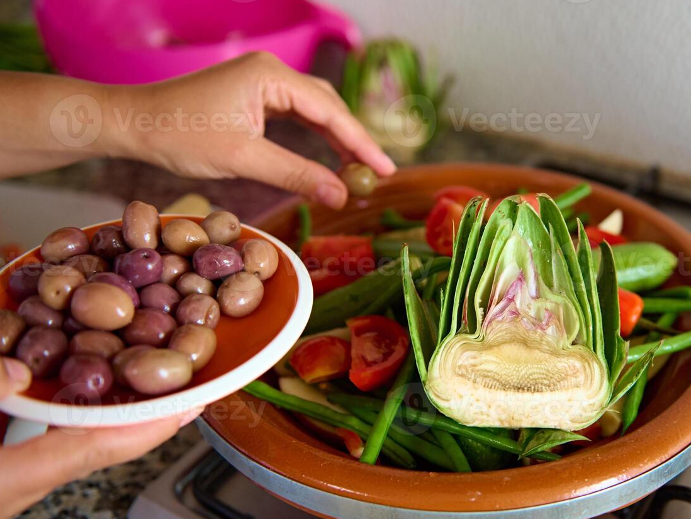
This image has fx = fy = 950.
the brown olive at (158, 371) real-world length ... 2.7 cm.
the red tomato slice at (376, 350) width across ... 2.7 cm.
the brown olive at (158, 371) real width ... 1.7 cm.
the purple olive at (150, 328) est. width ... 1.6 cm.
